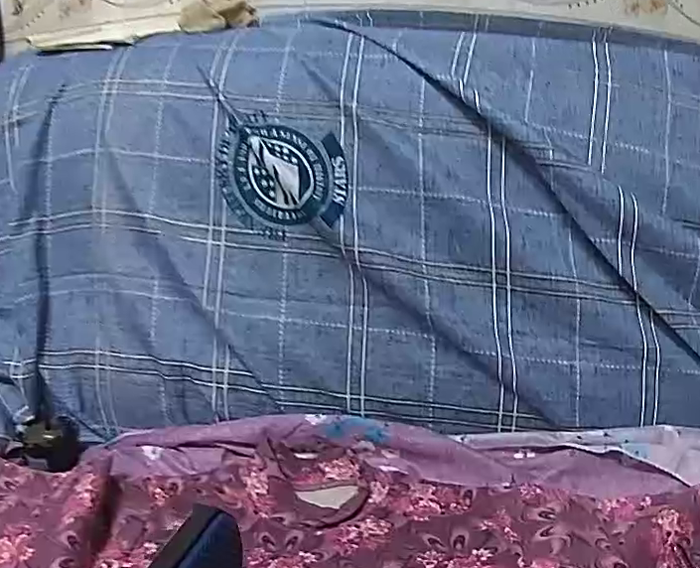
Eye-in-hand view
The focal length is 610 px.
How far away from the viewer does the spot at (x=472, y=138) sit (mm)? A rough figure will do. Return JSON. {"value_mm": 609}
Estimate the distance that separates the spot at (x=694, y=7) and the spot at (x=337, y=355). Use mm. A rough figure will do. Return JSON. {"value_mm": 730}
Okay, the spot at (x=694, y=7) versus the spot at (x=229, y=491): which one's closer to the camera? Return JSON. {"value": "spot at (x=229, y=491)"}
